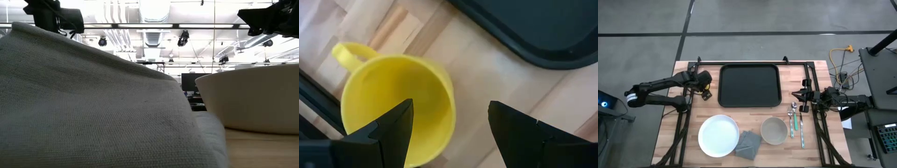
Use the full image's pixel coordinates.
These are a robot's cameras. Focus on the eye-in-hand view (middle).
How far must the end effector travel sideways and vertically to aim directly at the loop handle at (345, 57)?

left by 100 millimetres, then up by 18 millimetres

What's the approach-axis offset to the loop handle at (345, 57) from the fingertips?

64 millimetres

